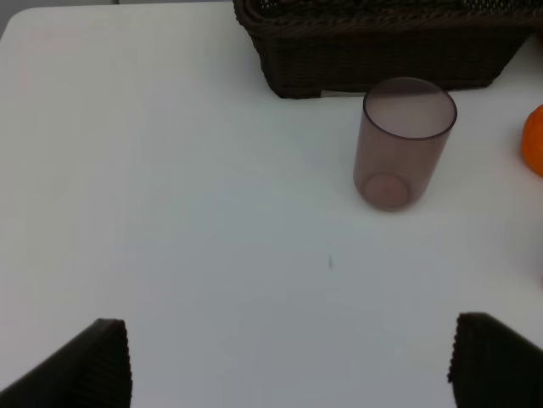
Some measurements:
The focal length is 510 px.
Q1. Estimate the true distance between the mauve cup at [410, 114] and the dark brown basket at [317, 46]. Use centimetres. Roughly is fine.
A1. 12 centimeters

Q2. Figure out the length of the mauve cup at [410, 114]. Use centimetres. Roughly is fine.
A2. 11 centimeters

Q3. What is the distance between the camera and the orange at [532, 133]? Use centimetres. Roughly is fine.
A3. 47 centimeters

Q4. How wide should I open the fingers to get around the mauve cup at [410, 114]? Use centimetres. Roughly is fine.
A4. 7 centimeters

